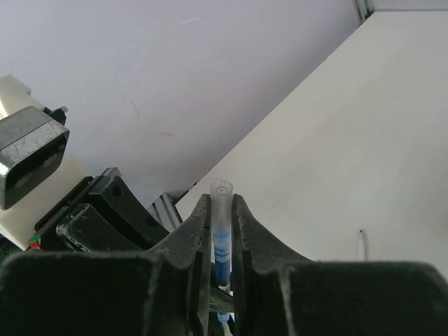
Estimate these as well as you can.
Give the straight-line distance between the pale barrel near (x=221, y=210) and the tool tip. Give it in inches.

0.3

